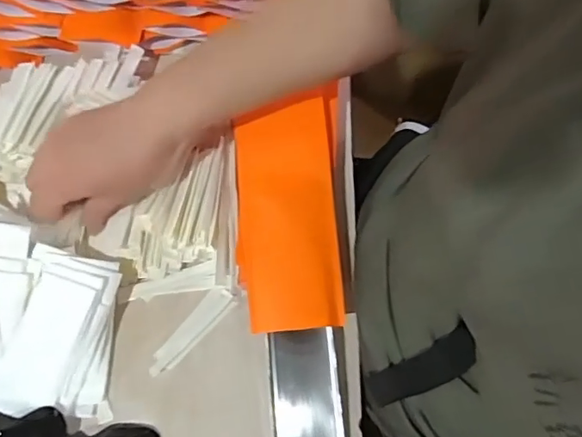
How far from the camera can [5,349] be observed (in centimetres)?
39.2

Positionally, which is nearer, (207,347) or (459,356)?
(459,356)

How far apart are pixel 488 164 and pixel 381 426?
0.26m

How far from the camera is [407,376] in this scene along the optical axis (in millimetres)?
372

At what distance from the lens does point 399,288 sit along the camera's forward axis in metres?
0.40

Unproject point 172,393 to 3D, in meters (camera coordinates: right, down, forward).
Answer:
(-0.099, 0.147, 0.427)

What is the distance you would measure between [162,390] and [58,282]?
124 mm

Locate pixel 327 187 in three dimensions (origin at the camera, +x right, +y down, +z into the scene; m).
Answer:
(0.032, -0.027, 0.449)

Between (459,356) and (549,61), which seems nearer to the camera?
(549,61)

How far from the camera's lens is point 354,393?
42.4cm

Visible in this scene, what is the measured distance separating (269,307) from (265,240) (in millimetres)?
55

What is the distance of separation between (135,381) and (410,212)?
0.26 meters

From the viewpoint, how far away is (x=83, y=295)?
15.86 inches

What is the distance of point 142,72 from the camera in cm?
52.8

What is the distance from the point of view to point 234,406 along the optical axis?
426mm

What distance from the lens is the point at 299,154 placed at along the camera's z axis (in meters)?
0.44

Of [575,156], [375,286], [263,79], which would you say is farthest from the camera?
[375,286]

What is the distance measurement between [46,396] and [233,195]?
0.736 feet

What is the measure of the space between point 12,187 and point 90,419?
21.2 cm

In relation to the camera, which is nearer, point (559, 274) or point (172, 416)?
point (559, 274)

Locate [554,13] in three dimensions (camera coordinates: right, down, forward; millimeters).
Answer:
(131, -103, 254)

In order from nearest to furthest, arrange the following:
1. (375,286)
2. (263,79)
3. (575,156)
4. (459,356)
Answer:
(575,156) → (459,356) → (263,79) → (375,286)

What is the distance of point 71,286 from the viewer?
402 millimetres
